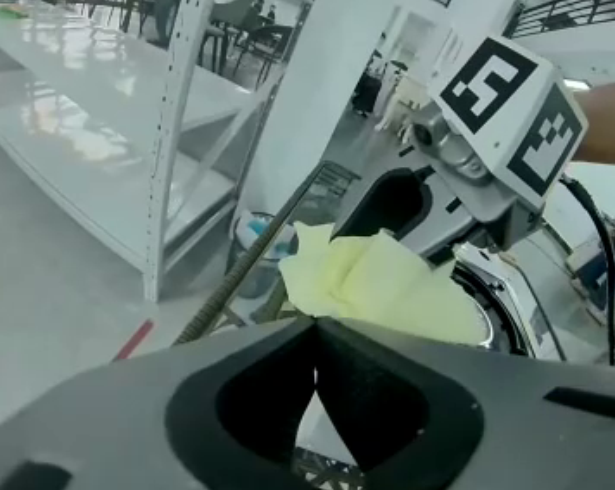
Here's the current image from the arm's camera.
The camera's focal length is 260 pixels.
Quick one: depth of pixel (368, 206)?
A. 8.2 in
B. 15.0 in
A.

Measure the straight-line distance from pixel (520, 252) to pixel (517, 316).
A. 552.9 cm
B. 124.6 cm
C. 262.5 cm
C.

